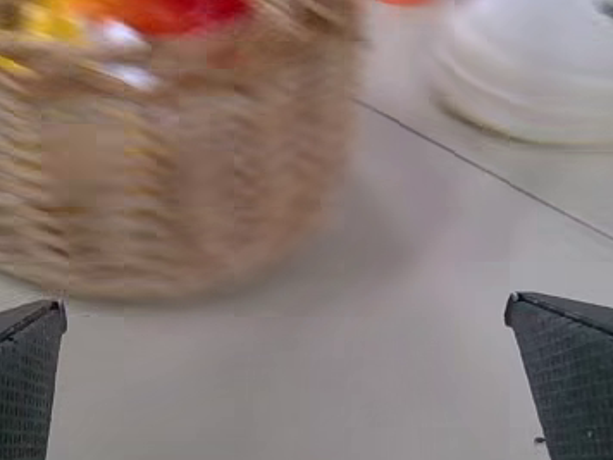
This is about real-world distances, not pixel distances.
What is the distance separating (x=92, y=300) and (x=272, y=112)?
3.64 inches

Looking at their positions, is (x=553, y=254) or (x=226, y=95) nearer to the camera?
(x=226, y=95)

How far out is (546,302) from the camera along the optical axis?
9.8 centimetres

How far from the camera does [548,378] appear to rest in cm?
9.5

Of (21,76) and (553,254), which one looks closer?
(21,76)

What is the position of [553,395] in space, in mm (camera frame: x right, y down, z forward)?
(33, 22, 93)

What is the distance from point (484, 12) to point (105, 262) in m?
0.24

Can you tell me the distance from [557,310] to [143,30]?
0.27 m

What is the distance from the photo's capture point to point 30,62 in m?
0.18

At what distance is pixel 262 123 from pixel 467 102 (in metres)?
0.18

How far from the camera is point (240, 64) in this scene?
198 millimetres

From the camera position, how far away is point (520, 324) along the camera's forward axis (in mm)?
104

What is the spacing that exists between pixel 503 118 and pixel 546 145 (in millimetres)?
31

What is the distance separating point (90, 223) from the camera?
0.700 ft

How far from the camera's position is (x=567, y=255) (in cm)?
30.0

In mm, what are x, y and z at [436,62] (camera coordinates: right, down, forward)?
(67, -86, 373)

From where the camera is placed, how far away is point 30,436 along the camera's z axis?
0.08 metres

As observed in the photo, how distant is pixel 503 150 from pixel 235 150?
0.630 ft

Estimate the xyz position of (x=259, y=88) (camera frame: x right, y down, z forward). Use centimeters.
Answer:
(-1.4, -4.2, 20.5)

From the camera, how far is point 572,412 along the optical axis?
8.8 cm
